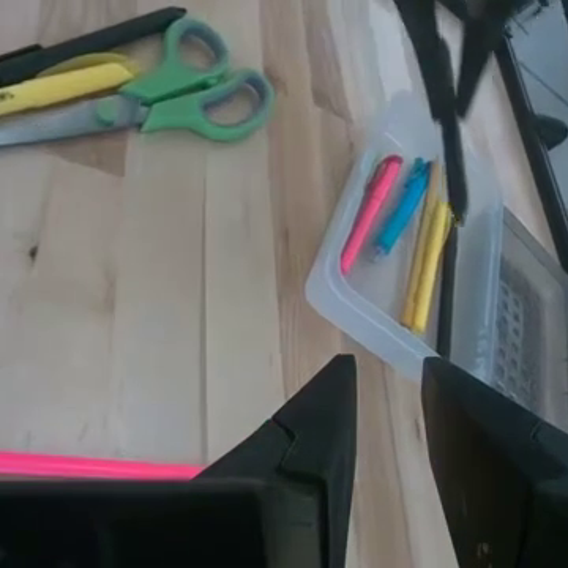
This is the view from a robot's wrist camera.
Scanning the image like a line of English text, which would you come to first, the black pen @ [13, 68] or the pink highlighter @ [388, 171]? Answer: the black pen
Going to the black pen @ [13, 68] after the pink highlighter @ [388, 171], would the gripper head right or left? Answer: left
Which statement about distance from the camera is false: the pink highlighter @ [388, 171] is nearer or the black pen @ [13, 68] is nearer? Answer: the pink highlighter is nearer
